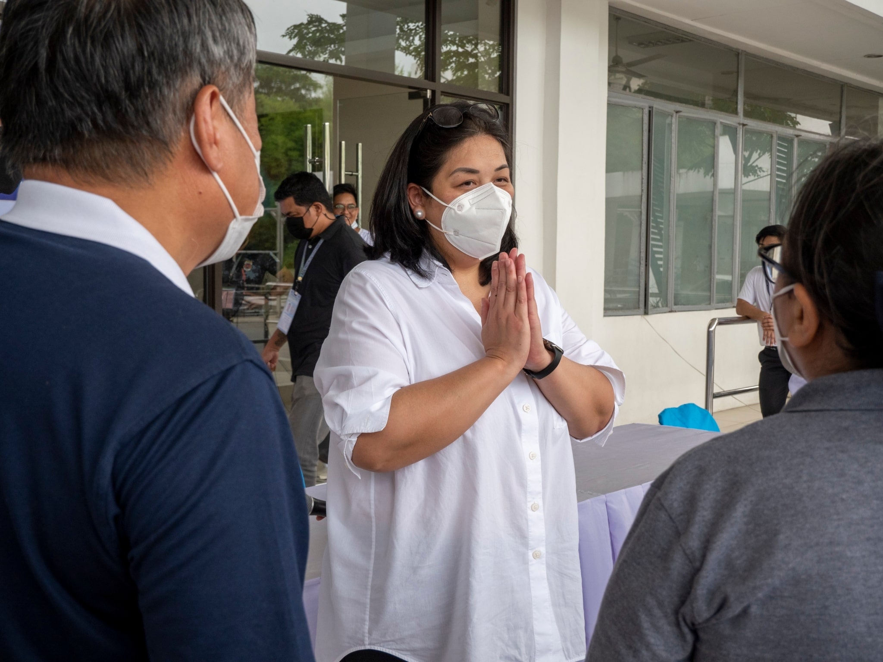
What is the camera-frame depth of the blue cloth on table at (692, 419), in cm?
347.3
